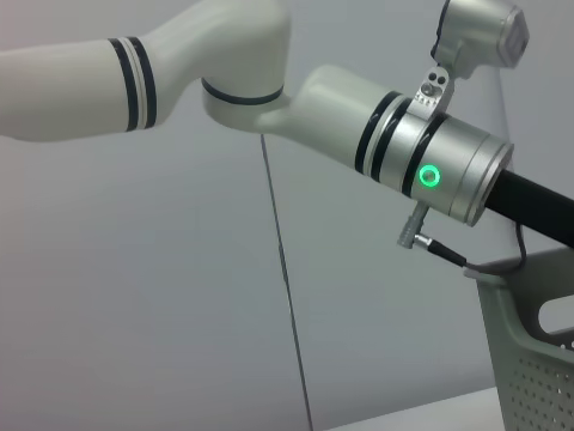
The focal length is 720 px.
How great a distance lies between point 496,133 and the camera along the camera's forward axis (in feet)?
2.945

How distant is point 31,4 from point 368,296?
52.8cm

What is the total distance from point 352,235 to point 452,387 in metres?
0.233

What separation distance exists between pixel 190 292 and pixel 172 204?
0.361ft

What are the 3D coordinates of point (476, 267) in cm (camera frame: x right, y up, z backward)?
(13.9, -3.8, -52.5)

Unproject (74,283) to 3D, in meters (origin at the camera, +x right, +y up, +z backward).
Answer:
(-0.252, -0.080, -0.878)

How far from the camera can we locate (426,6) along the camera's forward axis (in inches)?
34.76

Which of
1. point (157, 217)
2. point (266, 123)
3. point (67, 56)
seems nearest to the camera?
point (67, 56)

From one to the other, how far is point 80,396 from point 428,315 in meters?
0.435

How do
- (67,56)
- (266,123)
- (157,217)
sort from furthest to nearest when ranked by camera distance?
(157,217) → (266,123) → (67,56)

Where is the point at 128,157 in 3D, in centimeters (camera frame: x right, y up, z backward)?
(-18.9, 6.9, -87.4)

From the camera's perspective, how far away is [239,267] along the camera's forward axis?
0.890 m

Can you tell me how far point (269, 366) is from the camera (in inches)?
35.44

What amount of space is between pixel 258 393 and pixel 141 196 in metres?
0.281

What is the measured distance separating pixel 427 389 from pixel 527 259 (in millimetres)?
410

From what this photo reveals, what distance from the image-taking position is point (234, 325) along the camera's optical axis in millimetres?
894

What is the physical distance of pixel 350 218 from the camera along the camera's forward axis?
35.22 inches

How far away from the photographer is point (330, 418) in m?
0.909

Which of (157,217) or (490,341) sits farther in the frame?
(157,217)

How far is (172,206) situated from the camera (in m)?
0.880

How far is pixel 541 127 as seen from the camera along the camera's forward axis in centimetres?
83.7

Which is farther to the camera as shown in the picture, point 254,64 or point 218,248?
point 218,248

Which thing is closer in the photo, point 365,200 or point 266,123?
point 266,123
